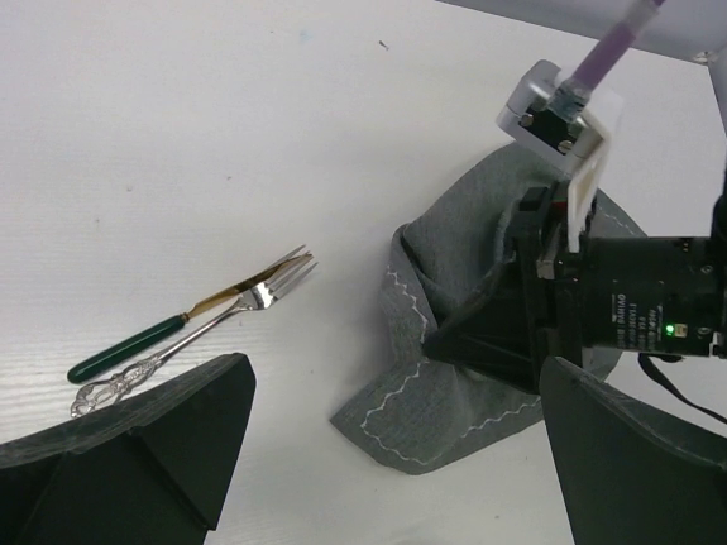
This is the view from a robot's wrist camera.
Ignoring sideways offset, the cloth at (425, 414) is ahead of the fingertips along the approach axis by ninety-five millimetres.
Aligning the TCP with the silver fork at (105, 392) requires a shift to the left.
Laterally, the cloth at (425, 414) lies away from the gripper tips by fifteen millimetres to the right.
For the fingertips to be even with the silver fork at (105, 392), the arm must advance eighty-seven millimetres.
